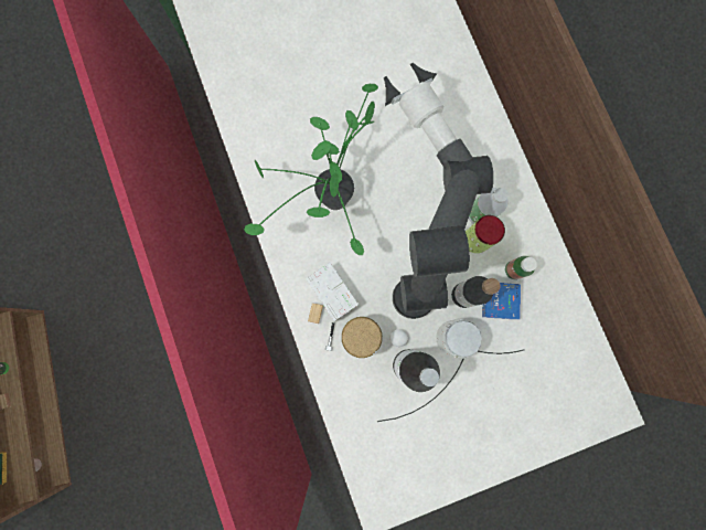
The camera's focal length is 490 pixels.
Q: Where along the depth axis is the jar at (362, 337), counting from the camera? Write numbers in words.
A: one hundred centimetres
Q: Can you tell how far the bottle at (474, 292) is from the camera? Write numbers in words.
A: ninety-eight centimetres
Q: distance from camera to the box at (504, 303)? Write numbers in words.
A: one hundred eleven centimetres
Q: In the actual world, the box at (504, 303) is how far from the jar at (362, 337)? Write numbers in words.
A: thirty-five centimetres
Q: Is point (323, 269) in excess of 40 centimetres from the lens? Write 1 for yes and 0 for no.
A: 1
Q: What's the camera's distance to point (472, 347)? Write numbers in words.
A: one hundred two centimetres
